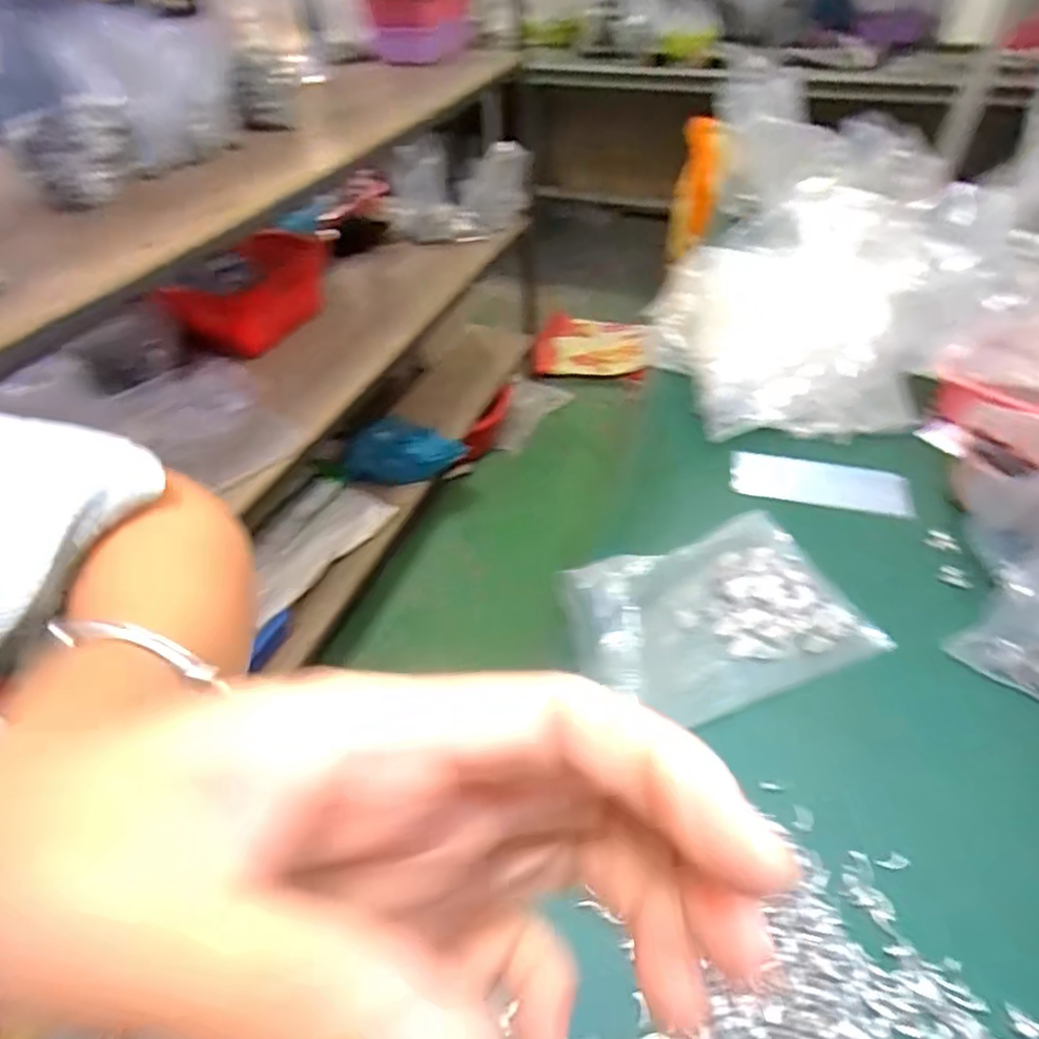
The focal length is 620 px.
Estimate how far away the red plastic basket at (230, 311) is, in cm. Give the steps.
Edges: (184, 332), (328, 249)
Physical span ≈ 35.4 cm
Span in pixels = √((328 − 184)² + (332 − 249)²) = 166 px
Distance = focal length × physical span ÷ span in pixels = 620 × 35.4 ÷ 166 = 132.2 cm
